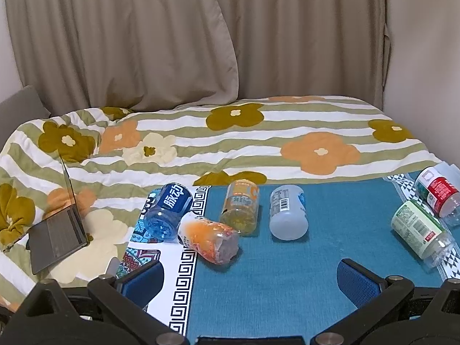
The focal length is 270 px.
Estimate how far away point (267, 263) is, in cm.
39.6
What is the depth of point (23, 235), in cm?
70.7
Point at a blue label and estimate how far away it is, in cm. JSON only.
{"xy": [176, 198], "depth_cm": 43.7}
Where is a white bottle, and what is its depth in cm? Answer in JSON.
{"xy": [288, 220], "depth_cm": 39.5}
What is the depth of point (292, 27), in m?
1.220
